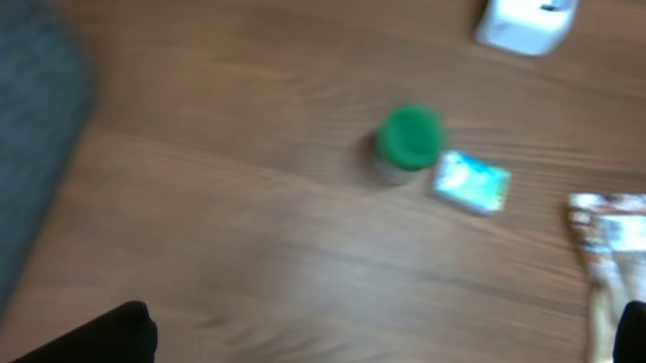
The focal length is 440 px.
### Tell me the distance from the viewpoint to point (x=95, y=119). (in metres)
0.494 metres

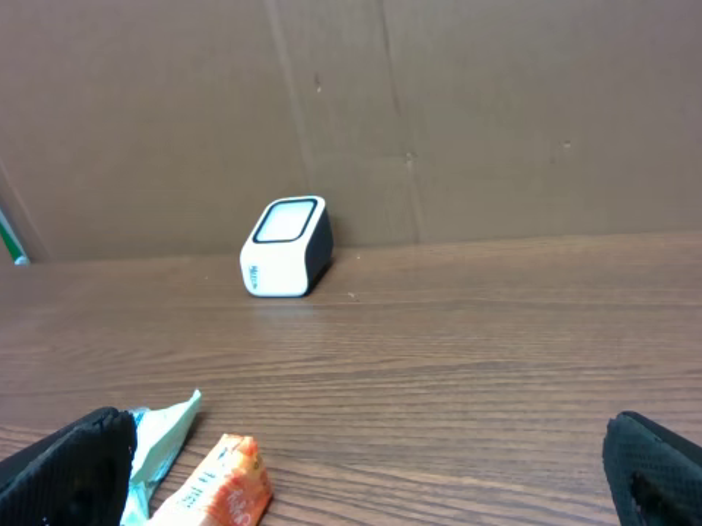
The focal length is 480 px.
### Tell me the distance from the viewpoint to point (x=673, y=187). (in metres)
0.509 metres

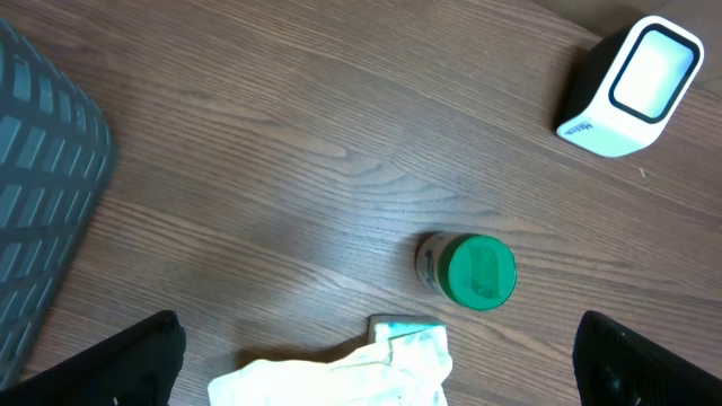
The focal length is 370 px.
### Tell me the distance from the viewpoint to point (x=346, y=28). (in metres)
0.389 metres

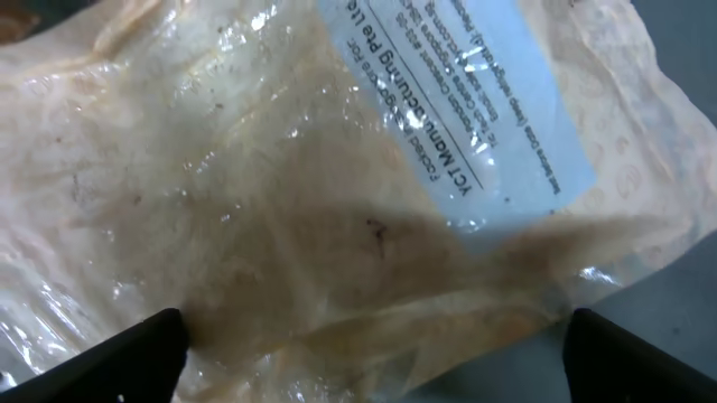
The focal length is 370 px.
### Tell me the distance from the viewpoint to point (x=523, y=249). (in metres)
0.094 metres

